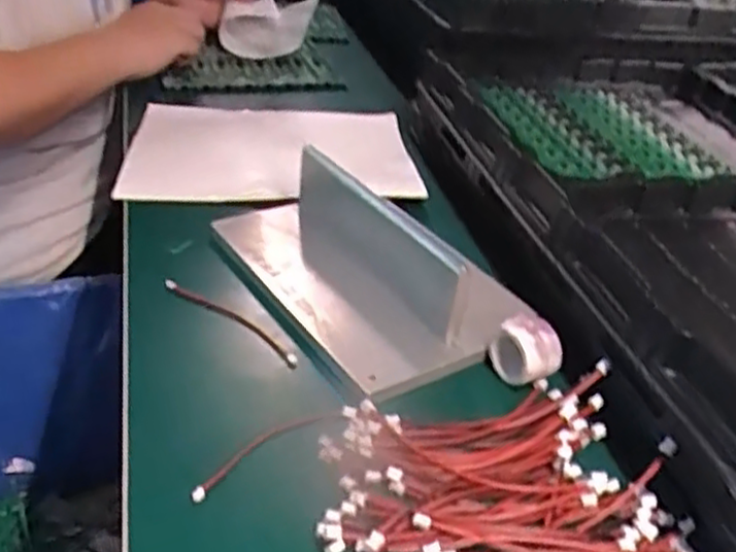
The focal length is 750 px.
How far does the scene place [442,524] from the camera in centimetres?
33.6

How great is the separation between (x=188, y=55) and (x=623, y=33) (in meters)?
0.429

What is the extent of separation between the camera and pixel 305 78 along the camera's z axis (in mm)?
807

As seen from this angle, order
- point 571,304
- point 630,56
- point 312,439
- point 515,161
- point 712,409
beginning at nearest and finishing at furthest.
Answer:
point 712,409, point 312,439, point 571,304, point 515,161, point 630,56

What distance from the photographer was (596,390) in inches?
16.04

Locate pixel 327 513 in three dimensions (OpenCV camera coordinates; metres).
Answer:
(-0.018, 0.108, 0.340)

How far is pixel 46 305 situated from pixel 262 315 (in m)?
0.335

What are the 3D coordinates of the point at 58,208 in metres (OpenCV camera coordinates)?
(-0.319, -0.070, 0.771)

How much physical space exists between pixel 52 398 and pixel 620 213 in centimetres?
55.4

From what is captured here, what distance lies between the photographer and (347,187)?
0.503 m

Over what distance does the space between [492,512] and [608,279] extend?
0.486 ft

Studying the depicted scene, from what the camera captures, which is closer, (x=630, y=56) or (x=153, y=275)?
(x=153, y=275)

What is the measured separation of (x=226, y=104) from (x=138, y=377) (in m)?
0.387

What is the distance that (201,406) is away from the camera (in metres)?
0.400

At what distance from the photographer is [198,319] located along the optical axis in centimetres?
45.4

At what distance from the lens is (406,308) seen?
456 mm

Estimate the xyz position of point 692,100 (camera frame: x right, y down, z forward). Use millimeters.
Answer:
(315, -171, 728)

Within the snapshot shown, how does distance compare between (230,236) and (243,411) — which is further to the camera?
(230,236)

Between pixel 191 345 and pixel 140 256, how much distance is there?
9.5cm

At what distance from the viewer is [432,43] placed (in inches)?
29.67

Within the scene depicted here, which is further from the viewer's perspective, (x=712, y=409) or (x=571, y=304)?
(x=571, y=304)

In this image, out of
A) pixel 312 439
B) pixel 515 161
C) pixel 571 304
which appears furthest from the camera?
pixel 515 161

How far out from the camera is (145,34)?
2.274 feet
